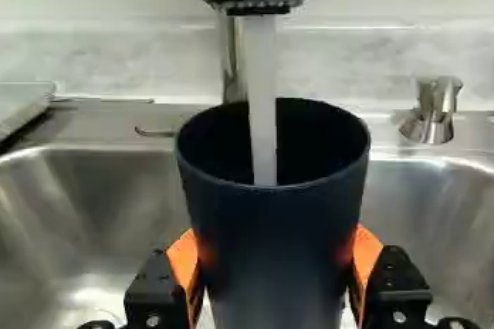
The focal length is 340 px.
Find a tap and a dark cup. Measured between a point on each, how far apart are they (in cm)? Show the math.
Tap: pixel (427, 121), depth: about 33.7 cm
Dark cup: pixel (274, 244), depth: about 10.9 cm
Offset in the image plane: about 17.4 cm
Depth offset = 33.7 - 10.9 = 22.8 cm
Distance = sqrt(offset in the image plane^2 + depth offset^2) = sqrt(17.4^2 + 22.8^2) = 28.7 cm
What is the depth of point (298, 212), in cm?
10.3
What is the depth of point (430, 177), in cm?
32.1
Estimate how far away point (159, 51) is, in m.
0.420
